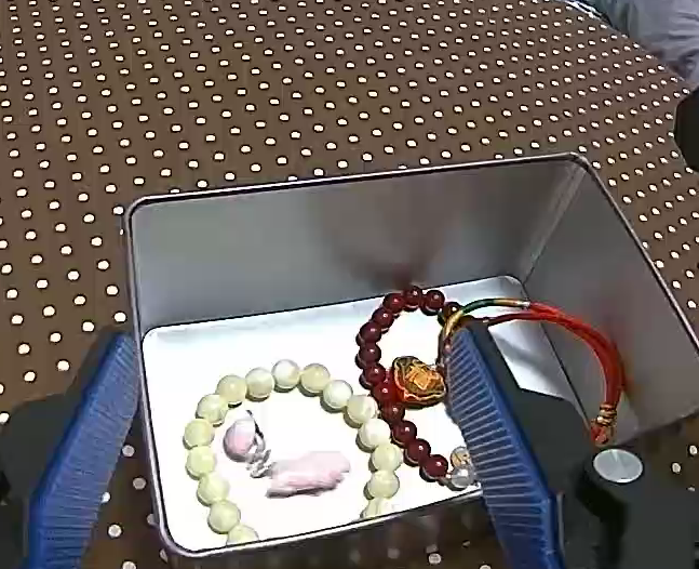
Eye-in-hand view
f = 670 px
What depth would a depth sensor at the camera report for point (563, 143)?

0.309m

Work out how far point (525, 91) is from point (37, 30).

0.257m

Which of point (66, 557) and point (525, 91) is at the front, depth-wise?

point (66, 557)

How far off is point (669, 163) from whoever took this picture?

0.317m

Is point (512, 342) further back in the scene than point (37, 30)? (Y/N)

N

